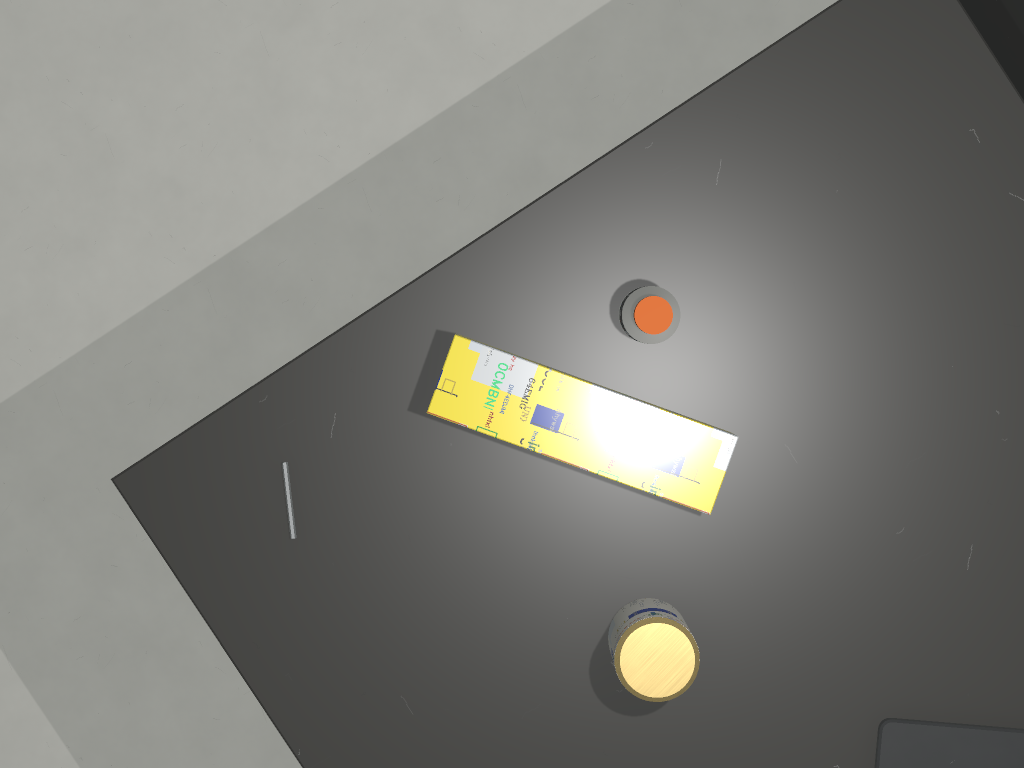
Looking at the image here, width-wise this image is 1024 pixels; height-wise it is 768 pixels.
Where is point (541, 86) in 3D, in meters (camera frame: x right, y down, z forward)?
(0.033, -0.335, 2.570)

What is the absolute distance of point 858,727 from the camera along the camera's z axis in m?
1.881

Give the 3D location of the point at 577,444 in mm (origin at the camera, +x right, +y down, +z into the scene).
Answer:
(52, 48, 1807)

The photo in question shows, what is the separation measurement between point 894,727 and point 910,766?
0.035 metres

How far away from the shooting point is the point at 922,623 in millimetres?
1878

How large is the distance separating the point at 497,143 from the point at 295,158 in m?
0.229

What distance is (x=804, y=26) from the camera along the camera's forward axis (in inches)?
73.28

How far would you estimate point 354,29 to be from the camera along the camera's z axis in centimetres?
256.8

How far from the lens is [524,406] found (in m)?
1.806

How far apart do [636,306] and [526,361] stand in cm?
10.0

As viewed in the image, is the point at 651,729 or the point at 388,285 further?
the point at 388,285

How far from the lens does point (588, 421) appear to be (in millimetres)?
1807

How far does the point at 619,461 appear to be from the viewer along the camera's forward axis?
1.808 m

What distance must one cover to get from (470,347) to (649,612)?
0.252 m

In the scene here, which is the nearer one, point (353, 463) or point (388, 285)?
point (353, 463)

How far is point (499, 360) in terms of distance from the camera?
1805 millimetres
